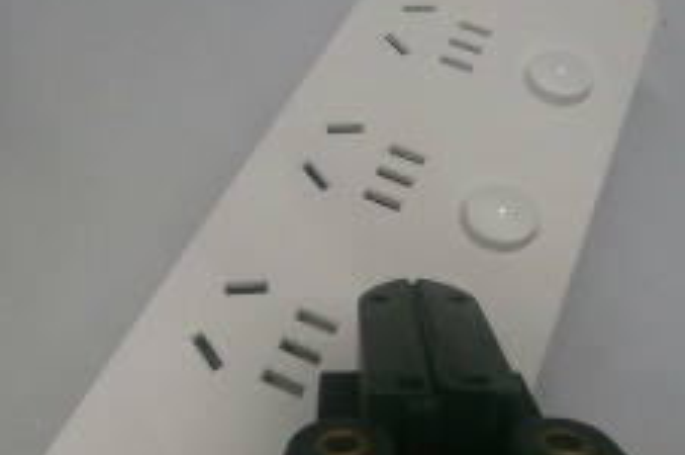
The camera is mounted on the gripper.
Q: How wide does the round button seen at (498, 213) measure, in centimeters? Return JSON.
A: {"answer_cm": 1.5}
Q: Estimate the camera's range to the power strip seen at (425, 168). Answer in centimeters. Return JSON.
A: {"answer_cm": 13.5}
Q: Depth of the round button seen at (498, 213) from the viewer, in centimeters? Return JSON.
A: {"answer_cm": 12.8}
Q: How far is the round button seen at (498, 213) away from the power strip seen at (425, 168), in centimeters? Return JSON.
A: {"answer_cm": 1.8}
